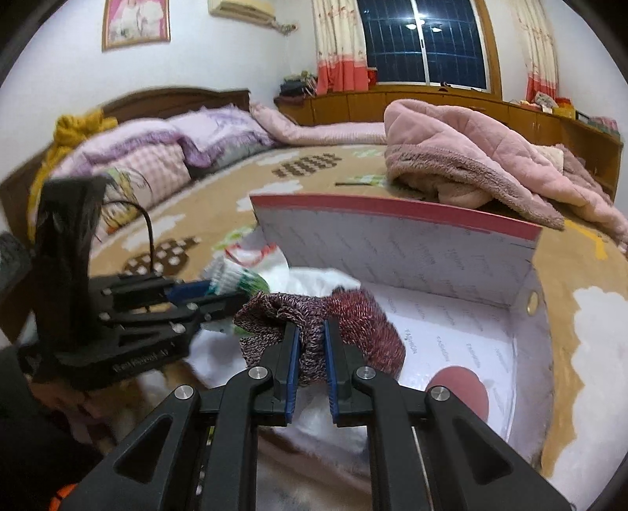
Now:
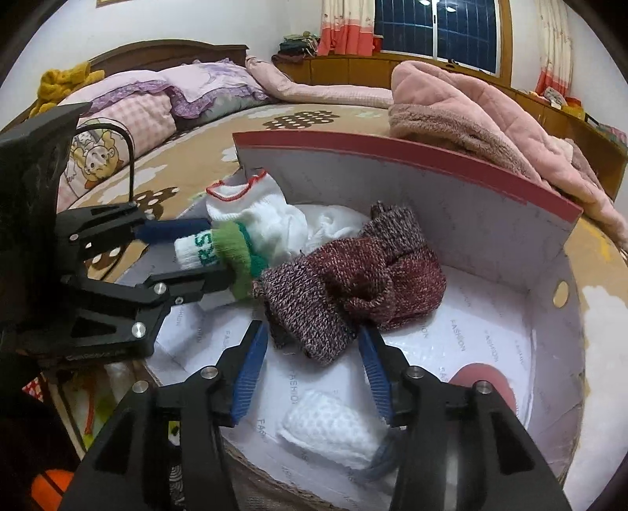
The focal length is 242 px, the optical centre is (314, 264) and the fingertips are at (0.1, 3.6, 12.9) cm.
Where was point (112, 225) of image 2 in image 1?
[141, 287]
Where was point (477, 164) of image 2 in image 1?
[443, 210]
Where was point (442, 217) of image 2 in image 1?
[423, 255]
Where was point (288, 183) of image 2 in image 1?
[300, 238]
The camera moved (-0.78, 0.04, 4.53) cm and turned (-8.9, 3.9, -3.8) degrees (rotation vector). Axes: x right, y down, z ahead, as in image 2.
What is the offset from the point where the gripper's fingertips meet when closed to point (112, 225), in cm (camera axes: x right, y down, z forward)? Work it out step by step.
Same point in image 1: (141, 287)
Lens distortion: too large to triangulate
Depth ≈ 12.1 cm
Right of the camera ≈ -13.9 cm
Down from the camera ≈ -2.6 cm
Offset = (right, down, depth) − fingertips = (-13.9, -2.6, 12.1) − (0.1, 3.6, 12.9) = (-14.0, -6.2, -0.8) cm
Between the fingers? no
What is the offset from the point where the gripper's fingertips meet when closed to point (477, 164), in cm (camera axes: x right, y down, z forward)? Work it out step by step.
Same point in image 1: (443, 210)
Lens distortion: too large to triangulate
Depth ≈ 11.0 cm
Right of the camera ≈ 9.6 cm
Down from the camera ≈ -5.9 cm
Offset = (right, down, depth) − fingertips = (9.6, -5.9, 11.0) − (0.1, 3.6, 12.9) = (9.5, -9.5, -1.9) cm
Between the fingers? no
